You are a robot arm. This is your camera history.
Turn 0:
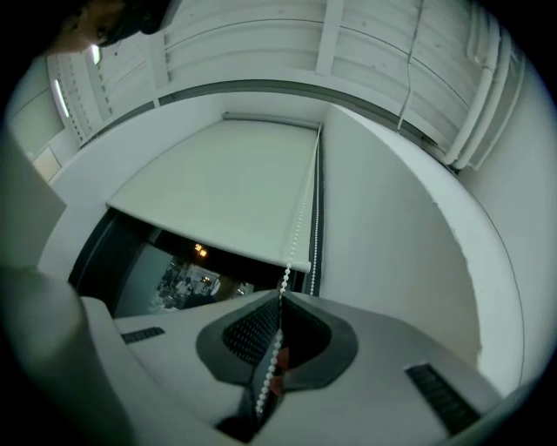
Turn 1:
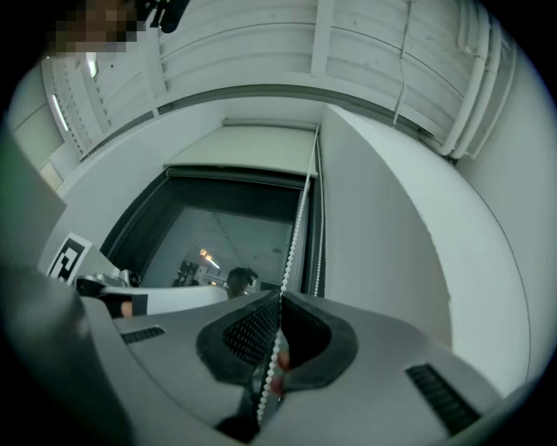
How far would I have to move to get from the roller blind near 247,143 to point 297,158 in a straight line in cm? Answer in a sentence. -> Going straight from the roller blind near 247,143 to point 297,158 covers 28.9 centimetres.
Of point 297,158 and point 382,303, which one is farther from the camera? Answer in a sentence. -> Between point 382,303 and point 297,158, the greater distance from the camera belongs to point 297,158.
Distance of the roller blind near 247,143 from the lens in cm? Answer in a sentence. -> As far as I can tell, the roller blind near 247,143 is 62.5 centimetres from the camera.
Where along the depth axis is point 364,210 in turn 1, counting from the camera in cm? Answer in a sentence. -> The depth at point 364,210 in turn 1 is 15.7 centimetres.
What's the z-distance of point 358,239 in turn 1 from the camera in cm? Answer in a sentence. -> The camera's distance to point 358,239 in turn 1 comes out to 16.1 centimetres.
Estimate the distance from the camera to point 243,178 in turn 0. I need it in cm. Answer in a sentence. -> Point 243,178 in turn 0 appears at a camera distance of 39.6 centimetres.
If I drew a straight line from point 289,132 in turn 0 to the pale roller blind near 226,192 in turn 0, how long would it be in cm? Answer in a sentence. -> The distance separating point 289,132 in turn 0 and the pale roller blind near 226,192 in turn 0 is roughly 62.0 centimetres.
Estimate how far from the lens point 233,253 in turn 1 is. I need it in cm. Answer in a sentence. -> From the lens, point 233,253 in turn 1 is about 33.8 centimetres away.
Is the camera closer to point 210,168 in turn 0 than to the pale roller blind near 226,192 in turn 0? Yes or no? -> No.
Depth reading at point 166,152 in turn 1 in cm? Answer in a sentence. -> As far as I can tell, point 166,152 in turn 1 is 50.1 centimetres from the camera.
